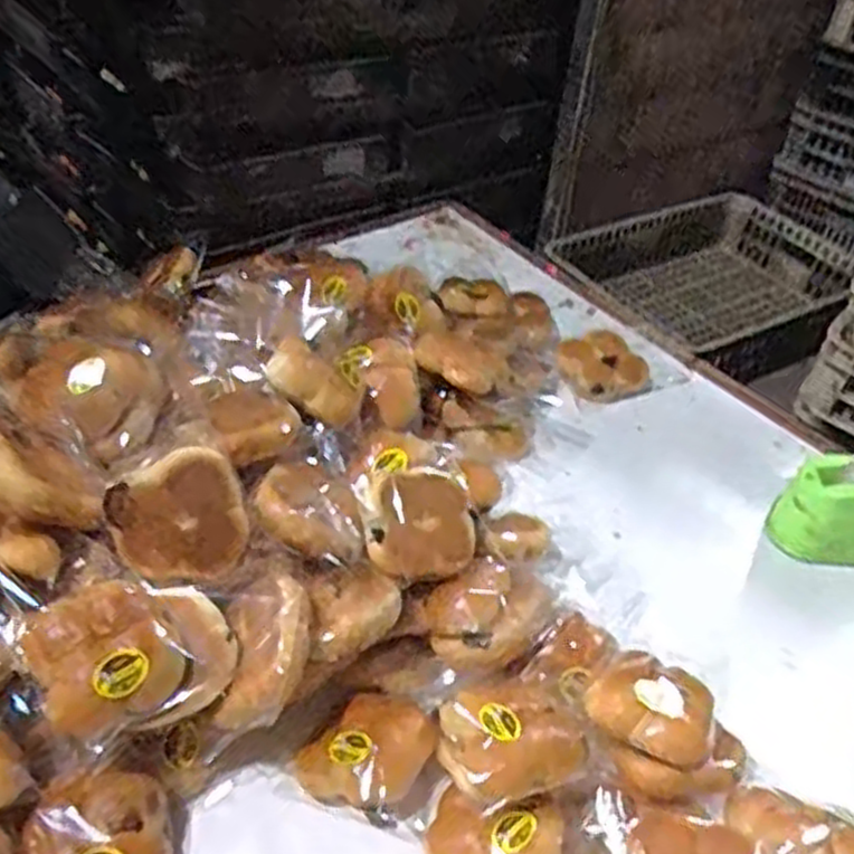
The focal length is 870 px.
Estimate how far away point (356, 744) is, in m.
0.722
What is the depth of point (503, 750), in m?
0.706
